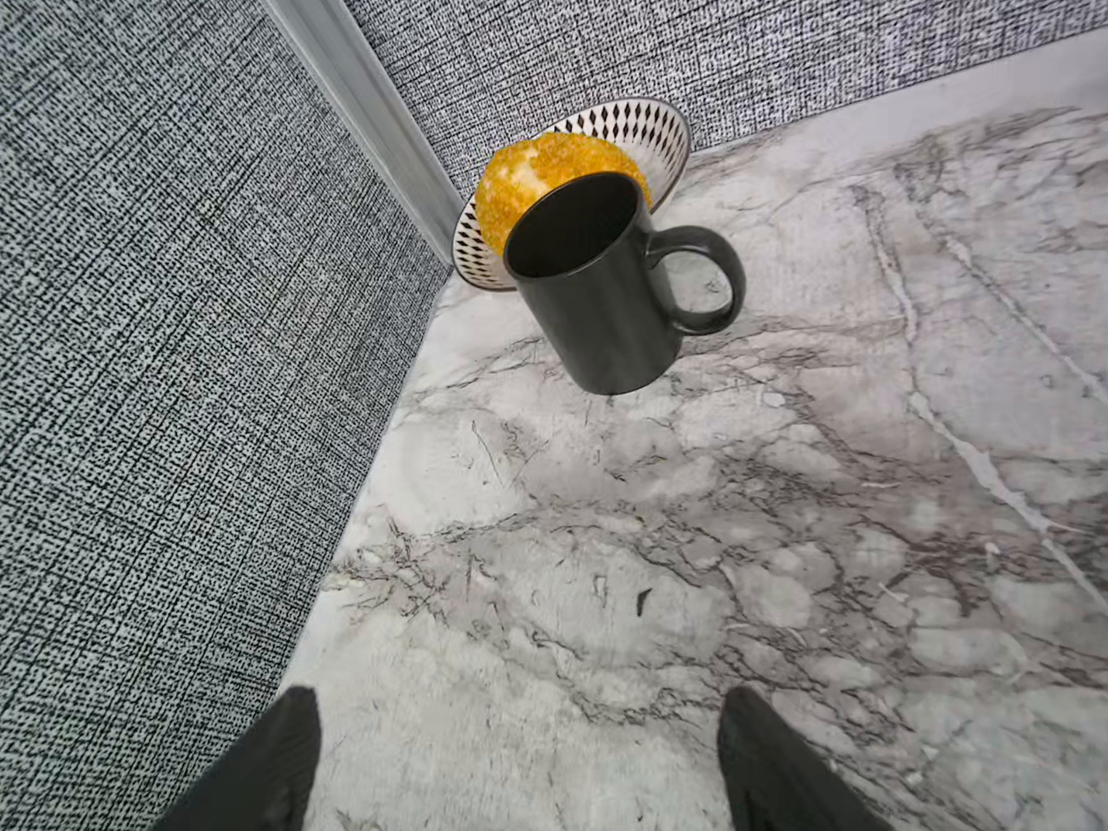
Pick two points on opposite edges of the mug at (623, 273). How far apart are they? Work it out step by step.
Physical span ≈ 11.5 cm
Edges: (560, 186), (679, 350)
Apparent span = √((679 − 560)² + (350 − 186)²) = 203 px
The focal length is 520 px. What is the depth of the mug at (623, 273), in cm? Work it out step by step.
Distance from the camera = focal length × physical span / apparent span = 520 × 11.5 / 203 = 29.5 cm
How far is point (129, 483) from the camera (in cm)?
36.1
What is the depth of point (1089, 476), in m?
0.198
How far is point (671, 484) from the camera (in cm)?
27.6
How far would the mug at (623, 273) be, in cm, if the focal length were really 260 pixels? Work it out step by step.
Distance from the camera = focal length × physical span / apparent span = 260 × 11.5 / 203 = 14.7 cm
